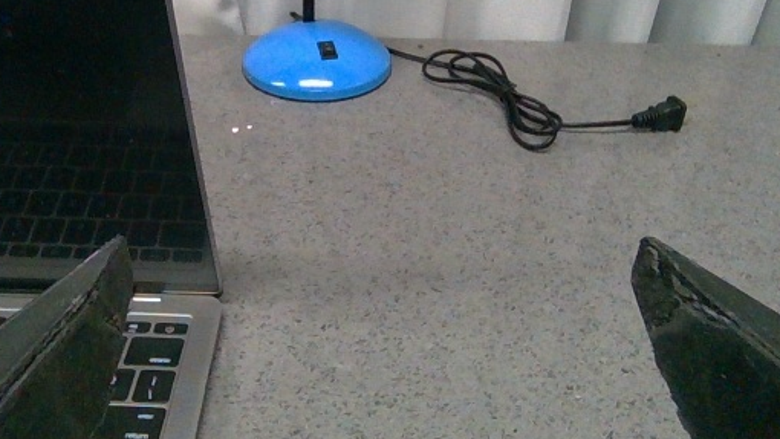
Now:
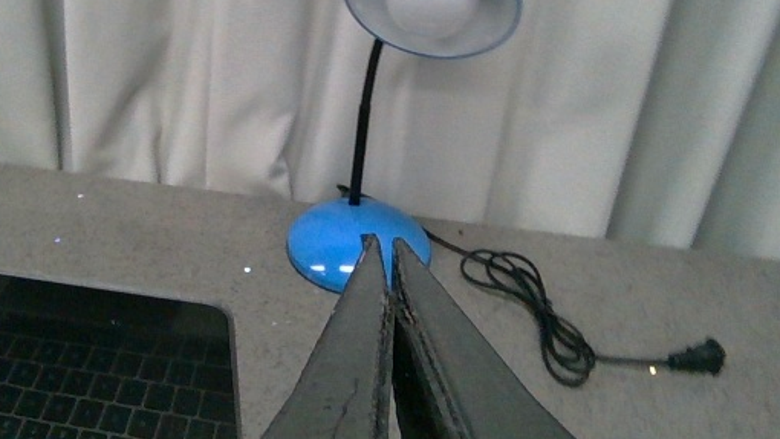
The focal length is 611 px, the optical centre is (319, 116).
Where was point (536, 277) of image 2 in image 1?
[498, 69]
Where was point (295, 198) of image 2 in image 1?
[249, 32]
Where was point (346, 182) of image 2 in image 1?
[298, 5]
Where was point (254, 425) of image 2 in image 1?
[221, 209]
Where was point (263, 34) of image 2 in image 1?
out of view
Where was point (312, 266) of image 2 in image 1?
[271, 82]
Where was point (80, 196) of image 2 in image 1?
hidden
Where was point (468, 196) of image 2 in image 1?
[425, 11]
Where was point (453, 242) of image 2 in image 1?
[413, 53]
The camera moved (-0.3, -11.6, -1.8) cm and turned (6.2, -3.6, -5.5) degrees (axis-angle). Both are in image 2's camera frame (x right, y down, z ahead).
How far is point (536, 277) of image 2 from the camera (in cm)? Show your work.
Match in image 1: (498, 69)
Lens distortion: small
Without the rotation = (498, 69) rotated by (-6.2, 3.6, 5.5) degrees = (541, 154)
Shift in y = 154 - 277 = -123 px
Pixels from centre = 154 - 116 = 38 px
Depth = (focal length · move down - pixels from centre · move ahead) / shift = (611 · (-11.6) - 38 · (-1.8)) / (-123) = (-7087.6 - (-68.4)) / (-123) = -7019.2 / (-123) = 57.1 cm
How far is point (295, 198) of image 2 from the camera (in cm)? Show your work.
Match in image 1: (249, 32)
Lens distortion: small
Without the rotation = (249, 32) rotated by (-6.2, 3.6, 5.5) degrees = (293, 94)
Shift in y = 94 - 198 = -104 px
Pixels from centre = 94 - 116 = -22 px
Depth = (focal length · move down - pixels from centre · move ahead) / shift = (611 · (-11.6) - (-22) · (-1.8)) / (-104) = (-7087.6 - 39.6) / (-104) = -7127.2 / (-104) = 68.5 cm
